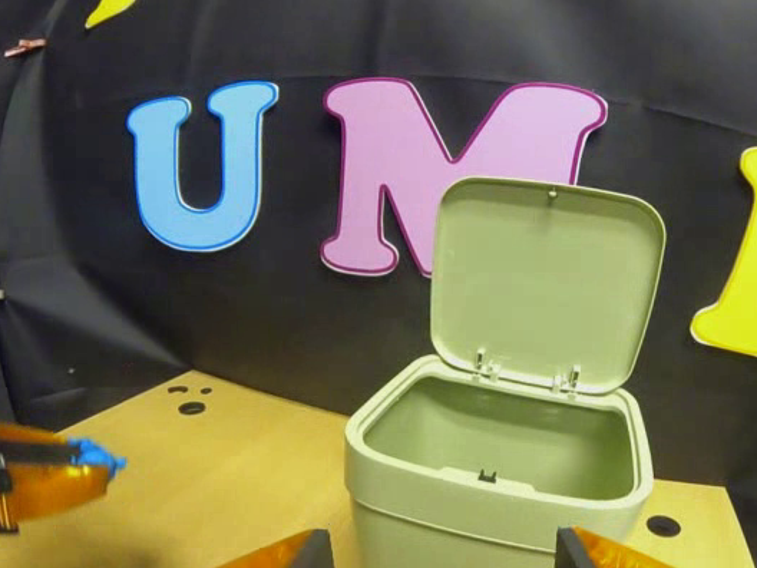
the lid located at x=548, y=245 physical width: 188 mm.
